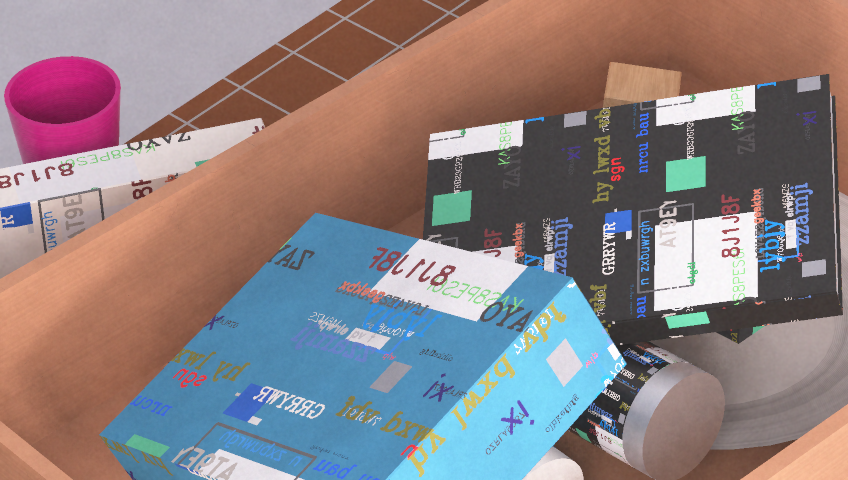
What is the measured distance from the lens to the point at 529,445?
1642mm

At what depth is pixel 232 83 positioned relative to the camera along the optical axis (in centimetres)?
218.4

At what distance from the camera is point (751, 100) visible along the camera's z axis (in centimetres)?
189.9

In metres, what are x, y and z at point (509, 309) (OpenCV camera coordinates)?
(0.041, 0.034, 1.650)

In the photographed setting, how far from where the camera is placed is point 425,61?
2.010m

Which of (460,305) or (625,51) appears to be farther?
(625,51)

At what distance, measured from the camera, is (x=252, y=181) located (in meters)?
1.951

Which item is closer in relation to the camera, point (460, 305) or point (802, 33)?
point (460, 305)

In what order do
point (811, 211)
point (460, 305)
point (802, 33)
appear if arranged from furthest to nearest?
point (802, 33), point (811, 211), point (460, 305)

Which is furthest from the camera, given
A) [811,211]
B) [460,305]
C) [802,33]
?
[802,33]

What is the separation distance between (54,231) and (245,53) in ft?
4.120

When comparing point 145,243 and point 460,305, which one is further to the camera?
point 145,243

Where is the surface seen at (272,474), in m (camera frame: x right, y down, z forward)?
(-0.073, 0.113, 1.643)

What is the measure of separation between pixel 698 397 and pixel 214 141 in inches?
14.04

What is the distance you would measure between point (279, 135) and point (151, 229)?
0.318 feet

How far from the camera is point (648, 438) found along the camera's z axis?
1806mm

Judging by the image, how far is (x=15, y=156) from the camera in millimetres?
3119

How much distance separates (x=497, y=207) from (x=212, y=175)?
164 millimetres

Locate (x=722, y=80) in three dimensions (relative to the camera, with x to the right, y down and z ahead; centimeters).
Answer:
(18.9, -10.1, 214.8)

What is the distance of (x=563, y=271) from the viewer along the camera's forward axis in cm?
185.6

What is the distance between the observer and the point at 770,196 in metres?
1.850

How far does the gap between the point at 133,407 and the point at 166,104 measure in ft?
4.713

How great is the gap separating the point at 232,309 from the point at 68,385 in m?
0.181
